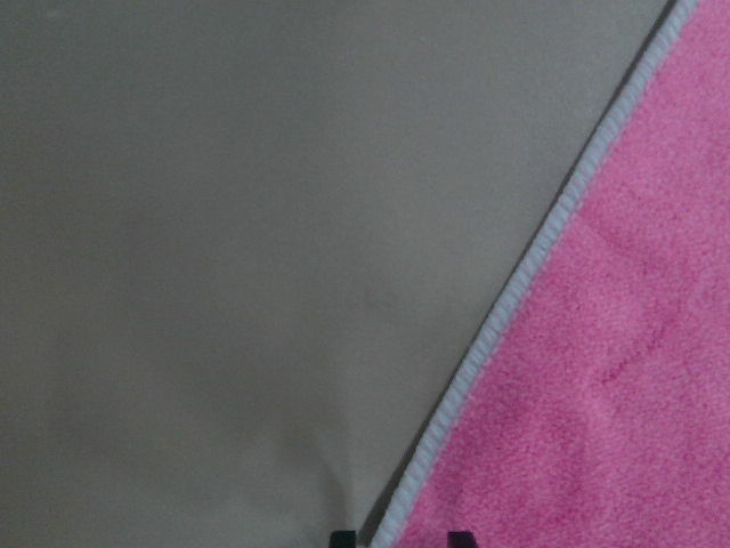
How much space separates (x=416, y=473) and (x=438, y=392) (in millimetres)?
26

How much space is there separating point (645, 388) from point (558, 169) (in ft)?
0.252

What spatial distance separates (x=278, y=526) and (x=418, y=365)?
67 mm

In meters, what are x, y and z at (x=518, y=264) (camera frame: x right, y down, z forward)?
(0.050, -0.004, 0.172)

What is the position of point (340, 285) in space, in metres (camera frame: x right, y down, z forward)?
(-0.008, 0.003, 0.167)

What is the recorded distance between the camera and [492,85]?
0.172 metres

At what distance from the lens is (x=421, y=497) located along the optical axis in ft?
0.549

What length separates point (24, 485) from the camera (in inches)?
6.31

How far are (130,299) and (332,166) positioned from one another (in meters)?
0.075

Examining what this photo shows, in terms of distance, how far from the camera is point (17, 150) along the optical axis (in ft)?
0.527

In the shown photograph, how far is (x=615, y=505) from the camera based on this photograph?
0.560ft

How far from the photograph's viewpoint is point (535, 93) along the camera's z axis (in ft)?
0.566

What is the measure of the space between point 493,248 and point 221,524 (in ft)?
0.401

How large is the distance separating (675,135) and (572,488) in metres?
0.121

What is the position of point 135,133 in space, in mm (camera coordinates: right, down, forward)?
(-71, -44, 163)

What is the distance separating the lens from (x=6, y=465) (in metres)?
0.160

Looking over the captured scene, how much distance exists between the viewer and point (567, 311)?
0.562 ft

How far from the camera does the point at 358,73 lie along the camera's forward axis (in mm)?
168
